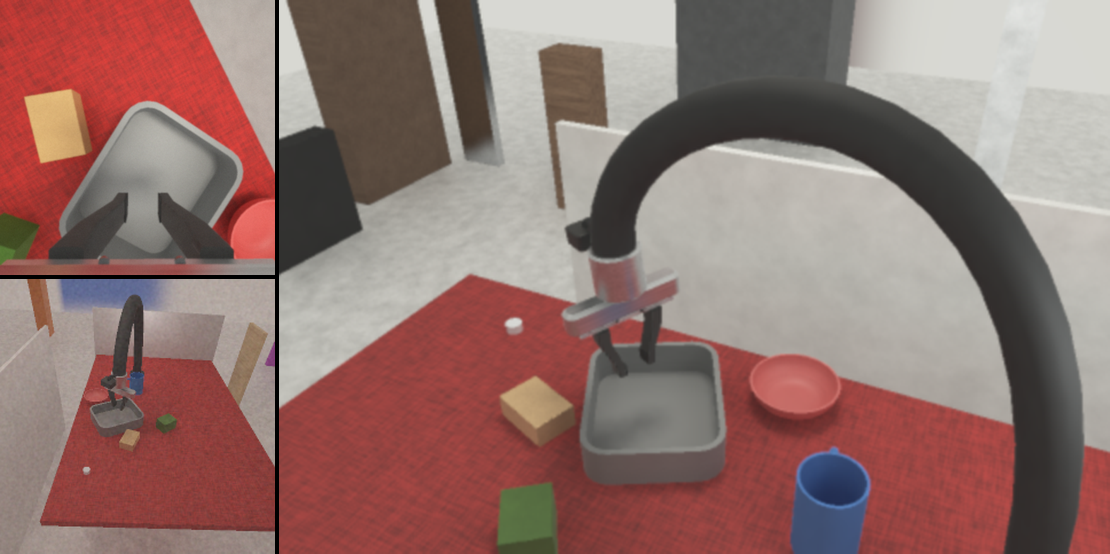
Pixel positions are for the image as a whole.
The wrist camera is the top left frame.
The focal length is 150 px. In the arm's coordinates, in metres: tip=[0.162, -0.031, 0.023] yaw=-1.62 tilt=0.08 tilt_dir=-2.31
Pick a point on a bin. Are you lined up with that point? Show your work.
Bin: at (150, 172)
Spot straight below the gripper: (139, 175)
Offset right in the image ≈ 0.017 m
Offset up in the image ≈ 0.004 m
Image right, in the arm's axes = (cos(yaw), sin(yaw)) = (cos(-1.62), sin(-1.62)) = (-0.049, -0.999)
Image up, in the arm's axes = (-sin(yaw), cos(yaw)) = (0.999, -0.049)
Move = offset right * image right + offset up * image up = 0.017 * (-0.049, -0.999) + 0.004 * (0.999, -0.049) = (0.003, -0.017) m
New position = tip + move = (0.162, -0.031) + (0.003, -0.017) = (0.165, -0.048) m
Length of the move = sqrt(0.003^2 + (-0.017)^2) = 0.017 m
Lined up (within 0.02 m)? 0.017 < 0.02, so yes
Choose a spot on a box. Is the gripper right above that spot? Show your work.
Box: at (59, 125)
Spot straight below the gripper: (139, 175)
Offset right in the image ≈ -0.106 m
Offset up in the image ≈ 0.076 m
Image right, in the arm's axes = (cos(yaw), sin(yaw)) = (cos(-1.62), sin(-1.62)) = (-0.049, -0.999)
Image up, in the arm's axes = (-sin(yaw), cos(yaw)) = (0.999, -0.049)
Move = offset right * image right + offset up * image up = -0.106 * (-0.049, -0.999) + 0.076 * (0.999, -0.049) = (0.081, 0.102) m
New position = tip + move = (0.162, -0.031) + (0.081, 0.102) = (0.243, 0.071) m
Length of the move = sqrt(0.081^2 + 0.102^2) = 0.130 m
Lined up (within 0.02 m)? 0.130 >= 0.02, so no
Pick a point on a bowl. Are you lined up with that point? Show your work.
Bowl: at (267, 231)
Spot straight below the gripper: (139, 175)
Offset right in the image ≈ 0.221 m
Offset up in the image ≈ -0.102 m
Image right, in the arm's axes = (cos(yaw), sin(yaw)) = (cos(-1.62), sin(-1.62)) = (-0.049, -0.999)
Image up, in the arm's axes = (-sin(yaw), cos(yaw)) = (0.999, -0.049)
Move = offset right * image right + offset up * image up = 0.221 * (-0.049, -0.999) + (-0.102) * (0.999, -0.049) = (-0.113, -0.216) m
New position = tip + move = (0.162, -0.031) + (-0.113, -0.216) = (0.049, -0.247) m
Length of the move = sqrt((-0.113)^2 + (-0.216)^2) = 0.244 m
Lined up (within 0.02 m)? 0.244 >= 0.02, so no
